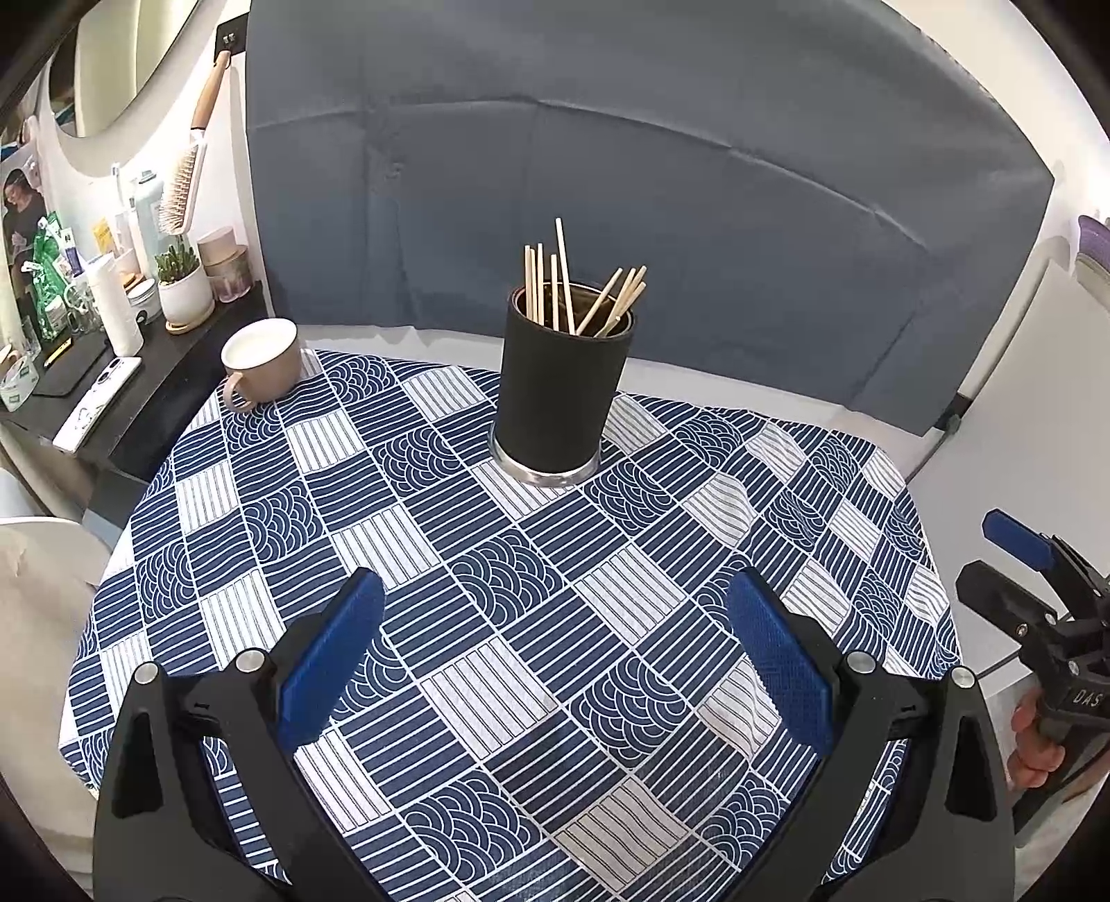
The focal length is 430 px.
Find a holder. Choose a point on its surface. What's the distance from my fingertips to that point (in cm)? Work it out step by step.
Where the fingertips would meet: at (552, 564), depth ≈ 13.1 cm
Holder: at (562, 395), depth ≈ 34.1 cm
Forward = object depth − fingertip depth = 34.1 − 13.1 = 21.0 cm
Right of the fingertips ≈ 0.7 cm
Down from the fingertips ≈ -8.0 cm
Total distance = √(forward² + right² + down²) = √(21.0² + 0.7² + (-8.0)²) = 22.5 cm
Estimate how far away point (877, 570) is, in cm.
39.4
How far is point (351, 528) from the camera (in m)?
0.345
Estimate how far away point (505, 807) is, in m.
0.216
